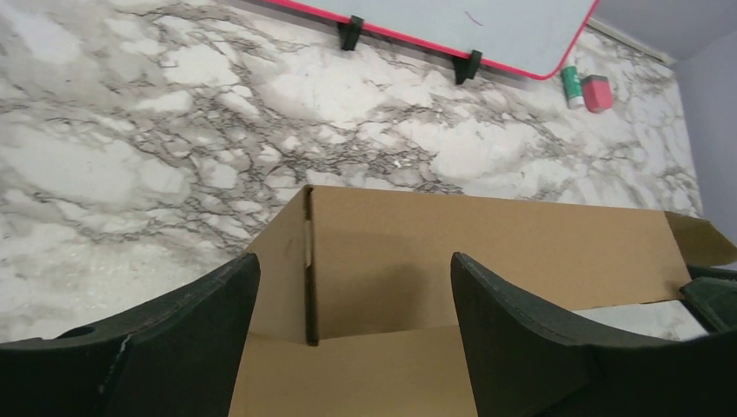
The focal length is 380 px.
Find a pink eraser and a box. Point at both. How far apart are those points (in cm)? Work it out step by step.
Pink eraser: pixel (594, 84), depth ~ 55.9 cm
Box: pixel (354, 349), depth ~ 32.8 cm
Gap in the image plane ~ 46.8 cm
Depth gap = 55.9 - 32.8 = 23.1 cm
Total distance = sqrt(gap in the image plane**2 + depth gap**2) = sqrt(46.8**2 + 23.1**2) = 52.2 cm
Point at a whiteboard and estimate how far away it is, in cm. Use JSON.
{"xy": [523, 32], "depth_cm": 43.5}
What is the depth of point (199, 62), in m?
0.32
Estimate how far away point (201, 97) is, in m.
0.32
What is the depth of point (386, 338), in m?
0.34
